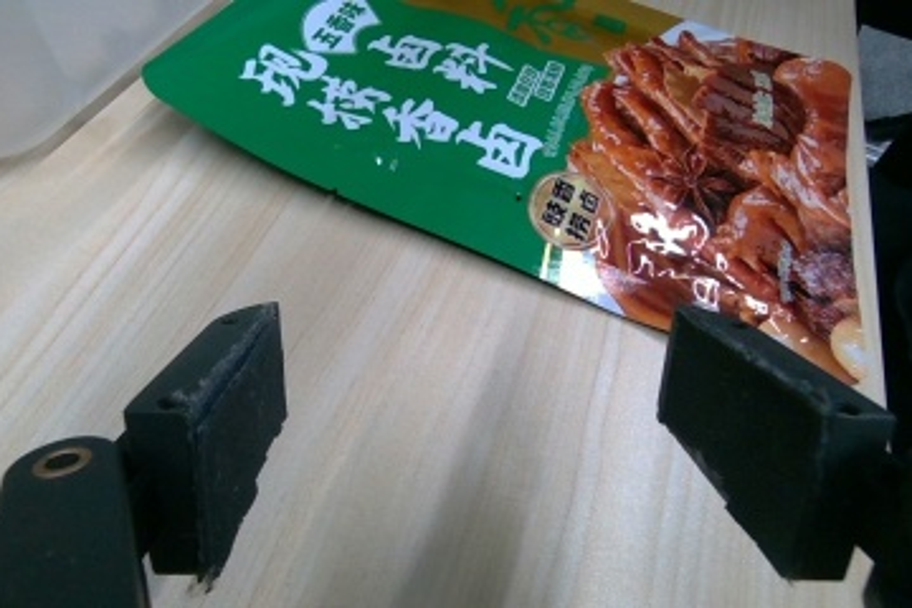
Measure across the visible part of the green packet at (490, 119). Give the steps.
Actual size: about 23.2 cm
Endpoints: (193, 32), (849, 225)
Size in the image = sqrt((849 - 193)^2 + (225 - 32)^2) = 684 px
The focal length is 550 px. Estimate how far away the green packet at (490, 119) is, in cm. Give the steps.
Distance = focal length * actual size / size in the image = 550 * 23.2 / 684 = 18.7 cm
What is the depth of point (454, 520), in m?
0.13
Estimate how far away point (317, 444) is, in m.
0.14
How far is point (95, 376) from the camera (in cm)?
13.8
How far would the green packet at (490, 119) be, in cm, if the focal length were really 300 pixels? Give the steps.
Distance = focal length * actual size / size in the image = 300 * 23.2 / 684 = 10.2 cm
